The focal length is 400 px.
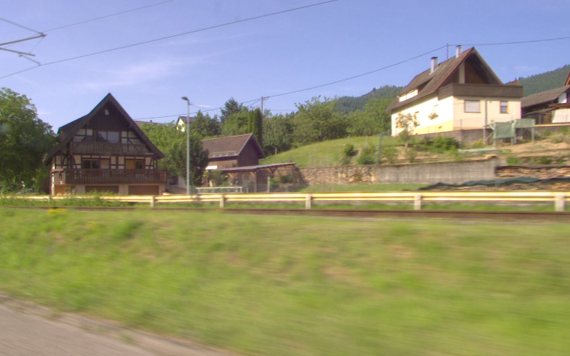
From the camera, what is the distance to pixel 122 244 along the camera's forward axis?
7.35 metres

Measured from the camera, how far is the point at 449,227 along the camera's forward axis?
19.6ft

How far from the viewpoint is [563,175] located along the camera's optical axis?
19.8 m

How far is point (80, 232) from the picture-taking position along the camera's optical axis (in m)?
8.27

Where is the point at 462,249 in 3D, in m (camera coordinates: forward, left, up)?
(5.45, -2.30, -0.90)

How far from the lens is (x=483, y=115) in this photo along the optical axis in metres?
47.7

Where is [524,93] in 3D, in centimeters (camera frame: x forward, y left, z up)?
(4860, -2715, 916)

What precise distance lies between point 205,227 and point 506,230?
471 cm

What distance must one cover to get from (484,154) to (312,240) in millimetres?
33191

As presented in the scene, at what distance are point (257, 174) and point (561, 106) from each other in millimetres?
39164

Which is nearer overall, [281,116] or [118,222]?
[118,222]

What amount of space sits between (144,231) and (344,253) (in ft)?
13.2

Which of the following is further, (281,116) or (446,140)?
(281,116)

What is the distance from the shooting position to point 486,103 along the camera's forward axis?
157 feet

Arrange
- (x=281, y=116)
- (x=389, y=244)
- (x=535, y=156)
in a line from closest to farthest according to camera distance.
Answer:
(x=389, y=244)
(x=535, y=156)
(x=281, y=116)

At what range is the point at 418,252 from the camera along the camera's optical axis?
557 cm

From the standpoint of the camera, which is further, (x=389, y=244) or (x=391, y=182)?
(x=391, y=182)

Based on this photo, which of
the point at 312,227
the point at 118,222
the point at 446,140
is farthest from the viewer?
the point at 446,140

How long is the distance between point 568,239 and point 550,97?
55103 millimetres

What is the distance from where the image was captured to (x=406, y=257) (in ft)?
18.2

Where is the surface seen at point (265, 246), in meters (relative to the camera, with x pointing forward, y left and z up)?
(6.29, 0.31, -1.03)

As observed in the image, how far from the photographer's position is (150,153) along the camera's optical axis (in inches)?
1514

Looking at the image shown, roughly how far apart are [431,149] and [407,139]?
2436mm
